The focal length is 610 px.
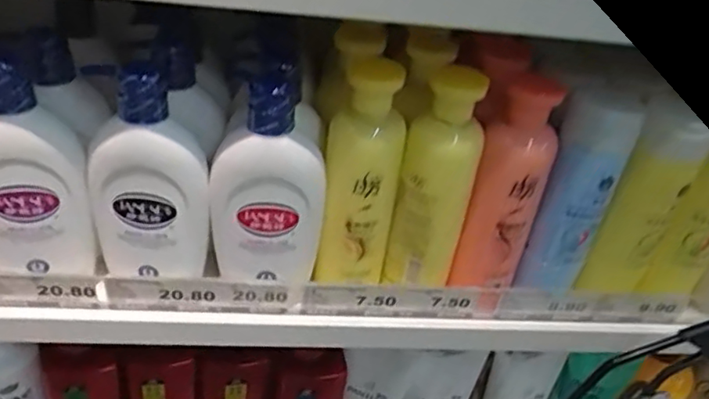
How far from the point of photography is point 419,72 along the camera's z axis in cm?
54.3

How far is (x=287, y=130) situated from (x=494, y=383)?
39.3 centimetres

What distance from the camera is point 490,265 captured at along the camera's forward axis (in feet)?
1.765

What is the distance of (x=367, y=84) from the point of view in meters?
0.449

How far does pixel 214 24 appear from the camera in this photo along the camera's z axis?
539 mm

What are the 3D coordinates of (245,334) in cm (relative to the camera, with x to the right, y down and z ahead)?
(-9.7, 12.0, 54.2)

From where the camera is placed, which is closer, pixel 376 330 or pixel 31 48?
pixel 31 48

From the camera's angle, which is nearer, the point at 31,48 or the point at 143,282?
the point at 31,48

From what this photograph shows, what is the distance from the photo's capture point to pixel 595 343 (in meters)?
0.578

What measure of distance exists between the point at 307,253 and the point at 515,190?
0.180 m

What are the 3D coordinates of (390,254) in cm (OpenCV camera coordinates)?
(3.3, 5.2, 57.1)

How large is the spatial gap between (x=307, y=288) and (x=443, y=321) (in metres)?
0.129

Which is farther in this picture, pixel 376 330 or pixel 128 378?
pixel 128 378

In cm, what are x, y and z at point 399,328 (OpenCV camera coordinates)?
(4.0, 11.5, 54.7)

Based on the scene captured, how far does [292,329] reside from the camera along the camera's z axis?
1.773ft

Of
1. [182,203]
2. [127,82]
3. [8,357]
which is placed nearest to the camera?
[127,82]

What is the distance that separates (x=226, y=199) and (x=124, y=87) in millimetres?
112

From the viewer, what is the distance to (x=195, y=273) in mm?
516

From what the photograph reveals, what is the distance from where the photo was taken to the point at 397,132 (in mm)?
485

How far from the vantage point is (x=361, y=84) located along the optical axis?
0.453 m

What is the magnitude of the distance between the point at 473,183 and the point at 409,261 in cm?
9.4

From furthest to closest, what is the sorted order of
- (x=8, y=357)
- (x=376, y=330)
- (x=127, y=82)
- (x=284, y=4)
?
1. (x=8, y=357)
2. (x=376, y=330)
3. (x=127, y=82)
4. (x=284, y=4)

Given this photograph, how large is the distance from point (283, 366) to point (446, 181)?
262 mm
